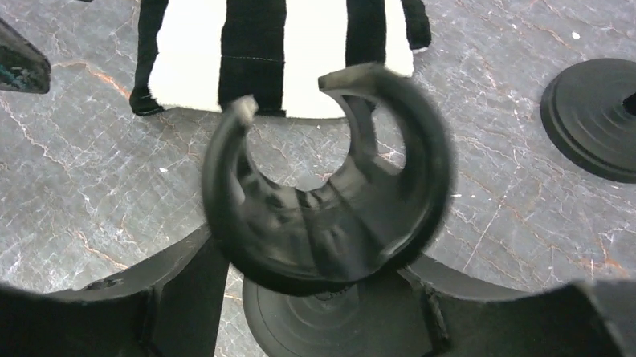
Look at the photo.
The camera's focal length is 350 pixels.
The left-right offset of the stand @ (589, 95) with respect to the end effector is 244mm to the right.
